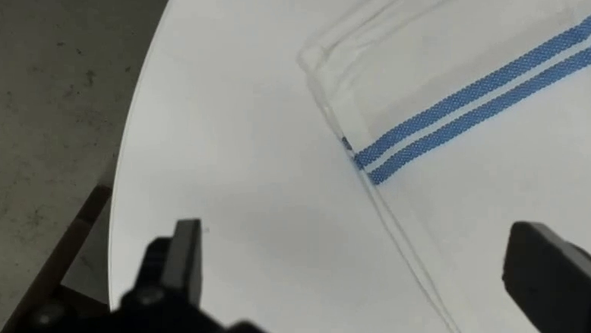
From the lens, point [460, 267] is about 37.6 centimetres away.
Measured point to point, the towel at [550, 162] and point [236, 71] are 19.7 centimetres apart.
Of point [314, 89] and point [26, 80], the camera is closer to point [314, 89].
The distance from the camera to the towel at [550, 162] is 35.2 centimetres.
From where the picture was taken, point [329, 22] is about 31.9 centimetres away.
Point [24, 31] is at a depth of 103.3 centimetres.
